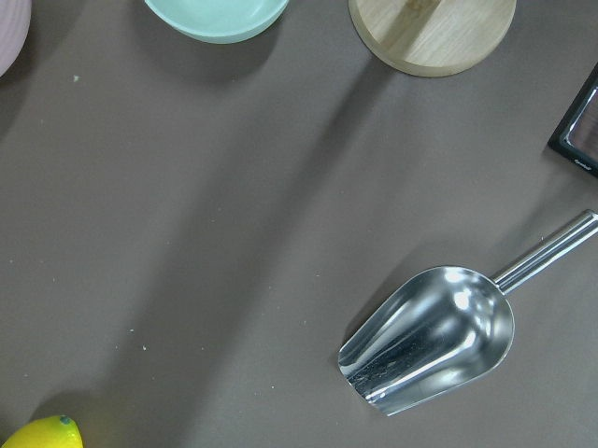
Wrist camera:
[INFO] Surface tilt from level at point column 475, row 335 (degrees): 23
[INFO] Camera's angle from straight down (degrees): 1
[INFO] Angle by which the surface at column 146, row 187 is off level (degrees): 0
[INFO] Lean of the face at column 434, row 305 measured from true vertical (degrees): 78
